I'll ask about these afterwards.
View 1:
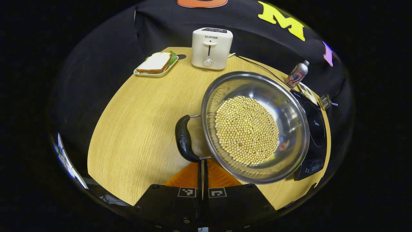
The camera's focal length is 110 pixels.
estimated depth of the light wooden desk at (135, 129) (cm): 19.1
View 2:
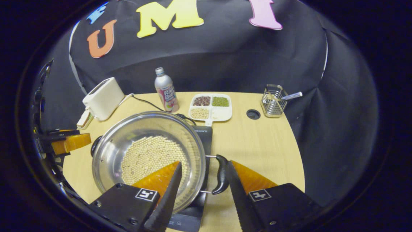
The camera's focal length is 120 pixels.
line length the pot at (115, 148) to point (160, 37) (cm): 55.6
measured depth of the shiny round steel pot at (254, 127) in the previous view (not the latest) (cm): 22.0
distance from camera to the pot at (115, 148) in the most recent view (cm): 23.2
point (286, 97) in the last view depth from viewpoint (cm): 30.8
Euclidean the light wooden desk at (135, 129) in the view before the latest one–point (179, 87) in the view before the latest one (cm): 16.2
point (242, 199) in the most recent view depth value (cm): 7.0
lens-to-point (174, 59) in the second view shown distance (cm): 49.9
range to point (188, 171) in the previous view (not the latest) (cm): 11.0
